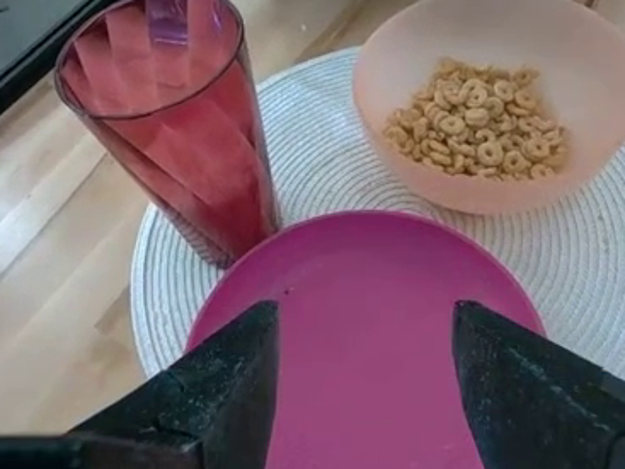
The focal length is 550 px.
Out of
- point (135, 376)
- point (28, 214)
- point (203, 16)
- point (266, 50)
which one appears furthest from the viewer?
point (266, 50)

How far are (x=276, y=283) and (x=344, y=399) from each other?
0.268 ft

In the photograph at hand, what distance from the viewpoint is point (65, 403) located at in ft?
1.101

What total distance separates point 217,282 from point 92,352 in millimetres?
89

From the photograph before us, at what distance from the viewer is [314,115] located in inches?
16.84

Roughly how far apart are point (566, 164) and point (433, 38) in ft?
0.425

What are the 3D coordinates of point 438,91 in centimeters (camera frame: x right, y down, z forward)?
(8.9, -10.1, 38.7)

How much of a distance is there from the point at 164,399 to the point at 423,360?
260mm

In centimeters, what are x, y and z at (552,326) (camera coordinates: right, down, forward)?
(13.6, 5.2, 31.1)

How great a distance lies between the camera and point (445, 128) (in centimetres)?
36.5

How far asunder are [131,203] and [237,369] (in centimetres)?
36.1

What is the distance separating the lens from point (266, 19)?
0.503 metres

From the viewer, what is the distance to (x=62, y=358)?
352mm

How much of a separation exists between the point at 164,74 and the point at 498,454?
270 millimetres

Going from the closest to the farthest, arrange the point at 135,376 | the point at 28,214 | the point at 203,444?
1. the point at 203,444
2. the point at 135,376
3. the point at 28,214

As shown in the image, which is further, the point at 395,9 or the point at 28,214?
the point at 395,9

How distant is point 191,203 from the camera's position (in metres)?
0.295

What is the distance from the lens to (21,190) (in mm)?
436

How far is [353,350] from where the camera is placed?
1.047 ft

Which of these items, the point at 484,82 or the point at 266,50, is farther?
the point at 266,50

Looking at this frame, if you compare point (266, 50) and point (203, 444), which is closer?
point (203, 444)

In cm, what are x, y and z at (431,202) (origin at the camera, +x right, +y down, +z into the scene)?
(7.4, -2.0, 34.1)

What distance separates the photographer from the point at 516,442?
0.260 ft
